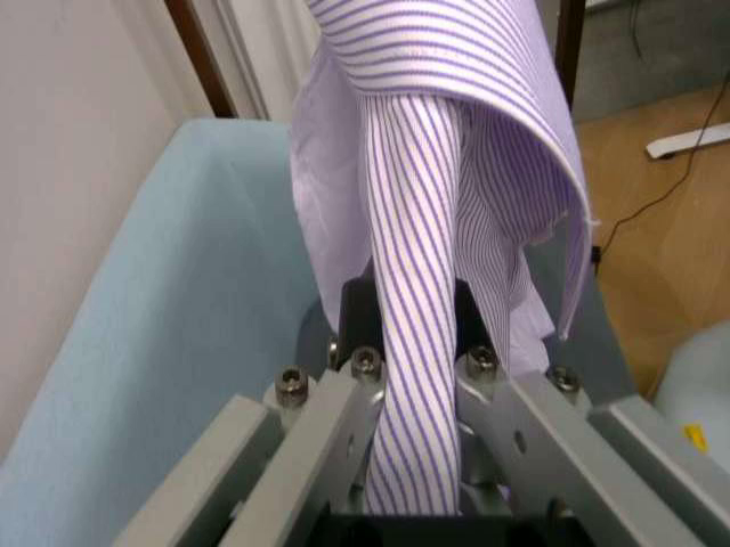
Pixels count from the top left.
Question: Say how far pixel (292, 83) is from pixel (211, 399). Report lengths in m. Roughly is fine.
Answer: 0.83 m

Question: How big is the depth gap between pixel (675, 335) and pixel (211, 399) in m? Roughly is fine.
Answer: 0.48 m

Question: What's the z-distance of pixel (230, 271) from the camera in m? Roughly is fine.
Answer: 0.63 m

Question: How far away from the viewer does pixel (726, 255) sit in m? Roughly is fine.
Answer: 1.09 m

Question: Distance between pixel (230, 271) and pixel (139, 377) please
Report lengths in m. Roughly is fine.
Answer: 0.22 m

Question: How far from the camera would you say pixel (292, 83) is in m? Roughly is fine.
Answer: 1.13 m

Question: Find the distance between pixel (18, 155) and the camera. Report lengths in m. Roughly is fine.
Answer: 0.44 m

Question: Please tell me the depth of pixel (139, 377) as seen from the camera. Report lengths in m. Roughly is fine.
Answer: 0.43 m

